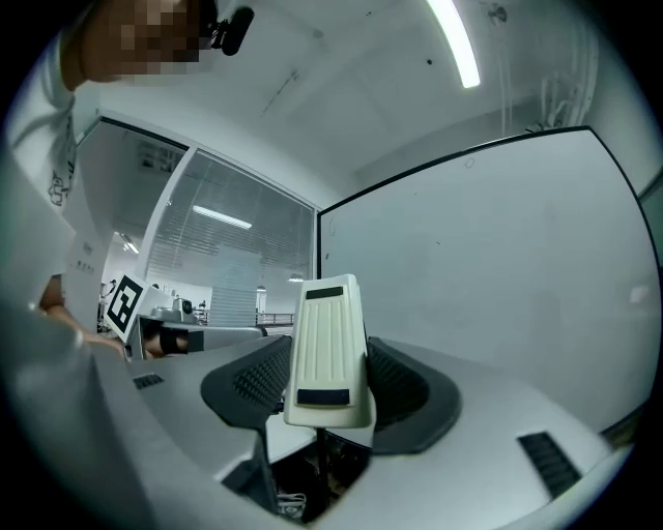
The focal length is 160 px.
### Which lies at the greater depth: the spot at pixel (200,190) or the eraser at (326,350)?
the spot at pixel (200,190)

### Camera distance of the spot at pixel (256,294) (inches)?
42.0 inches

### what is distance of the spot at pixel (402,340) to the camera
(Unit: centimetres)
36.6 centimetres

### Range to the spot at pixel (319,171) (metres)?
1.870 metres

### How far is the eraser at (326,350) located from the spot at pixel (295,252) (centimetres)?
135.3 centimetres

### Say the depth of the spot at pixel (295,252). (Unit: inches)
55.4 inches

